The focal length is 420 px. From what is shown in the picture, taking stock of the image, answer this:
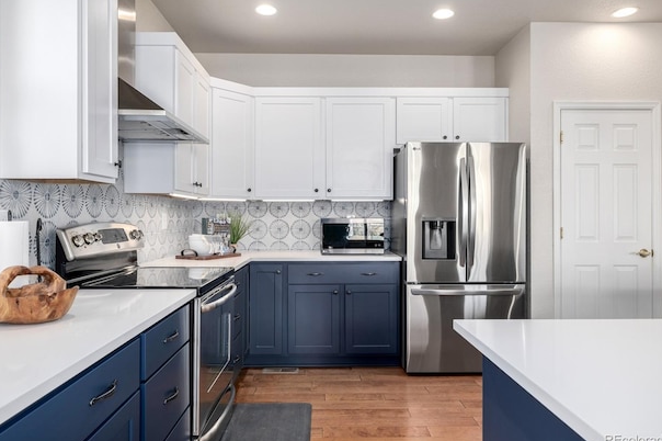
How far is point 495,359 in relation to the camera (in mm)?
1034

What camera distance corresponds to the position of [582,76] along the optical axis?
3.34 meters

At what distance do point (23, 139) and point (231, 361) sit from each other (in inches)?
66.8

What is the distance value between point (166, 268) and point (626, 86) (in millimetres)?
3724

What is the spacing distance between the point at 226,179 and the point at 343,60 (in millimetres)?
1620

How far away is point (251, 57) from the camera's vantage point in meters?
3.91

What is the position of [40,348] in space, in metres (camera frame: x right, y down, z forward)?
(-0.71, 0.31, 1.01)

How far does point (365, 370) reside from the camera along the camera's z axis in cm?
335

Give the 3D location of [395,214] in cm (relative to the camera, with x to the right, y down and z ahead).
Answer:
(57, -5, 371)

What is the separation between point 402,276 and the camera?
3.35m

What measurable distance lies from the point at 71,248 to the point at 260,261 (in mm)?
1559

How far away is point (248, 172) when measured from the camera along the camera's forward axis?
359 centimetres

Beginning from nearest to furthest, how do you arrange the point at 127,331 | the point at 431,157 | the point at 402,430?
the point at 127,331 → the point at 402,430 → the point at 431,157

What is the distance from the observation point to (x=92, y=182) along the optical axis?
1.82 metres

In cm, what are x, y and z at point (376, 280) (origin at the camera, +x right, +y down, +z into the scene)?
(36, 48, 336)

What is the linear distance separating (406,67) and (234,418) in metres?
3.30

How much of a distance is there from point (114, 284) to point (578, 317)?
325cm

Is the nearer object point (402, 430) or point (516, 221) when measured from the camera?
point (402, 430)

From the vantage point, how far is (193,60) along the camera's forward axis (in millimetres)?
2892

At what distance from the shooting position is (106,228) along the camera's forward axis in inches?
88.2

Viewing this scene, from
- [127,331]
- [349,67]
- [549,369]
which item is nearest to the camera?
[549,369]

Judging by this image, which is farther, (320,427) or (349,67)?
(349,67)
